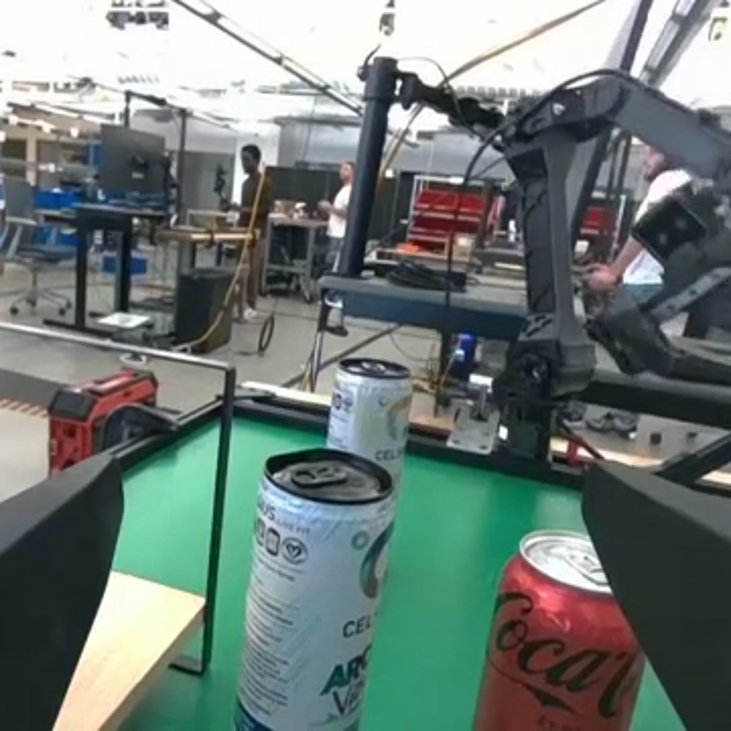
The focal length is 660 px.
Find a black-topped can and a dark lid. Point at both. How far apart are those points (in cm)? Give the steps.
Black-topped can: at (323, 520), depth ≈ 24.7 cm
Dark lid: at (327, 476), depth ≈ 26.7 cm
Gap in the image plane ≈ 1.4 cm
Depth gap = 26.7 − 24.7 = 2.0 cm
Total distance = √(gap in the image plane² + depth gap²) = √(1.4² + 2.0²) = 2.4 cm
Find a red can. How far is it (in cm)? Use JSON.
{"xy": [563, 658], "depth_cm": 26.3}
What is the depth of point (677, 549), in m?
0.085
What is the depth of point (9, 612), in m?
0.072
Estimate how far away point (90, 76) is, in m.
5.050
